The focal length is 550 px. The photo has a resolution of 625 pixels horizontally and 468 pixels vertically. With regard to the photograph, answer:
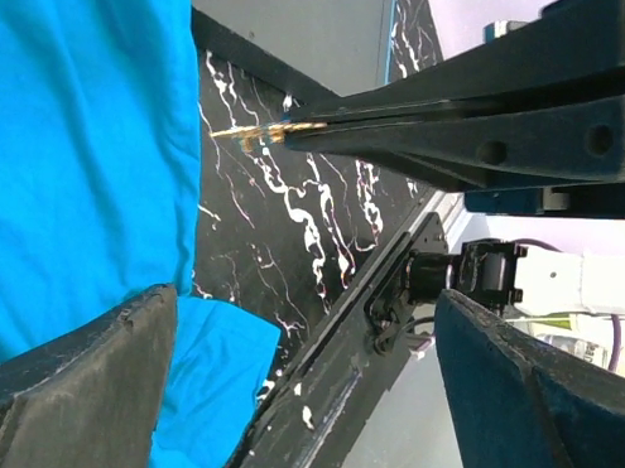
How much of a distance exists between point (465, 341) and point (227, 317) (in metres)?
0.337

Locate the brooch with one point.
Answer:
(256, 131)

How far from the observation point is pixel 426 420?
2.355ft

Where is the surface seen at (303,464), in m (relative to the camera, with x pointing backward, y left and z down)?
(-0.518, 0.008, 0.220)

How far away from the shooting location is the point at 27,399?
72 mm

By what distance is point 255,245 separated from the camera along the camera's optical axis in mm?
466

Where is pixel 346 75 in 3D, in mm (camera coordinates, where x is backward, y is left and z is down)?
(-494, -31, -144)

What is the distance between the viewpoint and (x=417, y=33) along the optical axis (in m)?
0.694

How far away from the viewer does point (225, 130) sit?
1.433ft

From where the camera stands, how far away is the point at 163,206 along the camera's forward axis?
15.26 inches

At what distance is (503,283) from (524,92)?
0.422 m

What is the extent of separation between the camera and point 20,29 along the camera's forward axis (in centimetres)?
30.5

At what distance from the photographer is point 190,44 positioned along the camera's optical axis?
1.164 ft

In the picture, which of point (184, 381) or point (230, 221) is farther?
point (230, 221)

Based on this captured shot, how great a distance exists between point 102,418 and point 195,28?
1.120 feet

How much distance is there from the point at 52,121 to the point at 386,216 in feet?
1.304

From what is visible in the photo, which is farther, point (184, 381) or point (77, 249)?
point (184, 381)

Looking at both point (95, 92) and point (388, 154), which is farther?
point (95, 92)
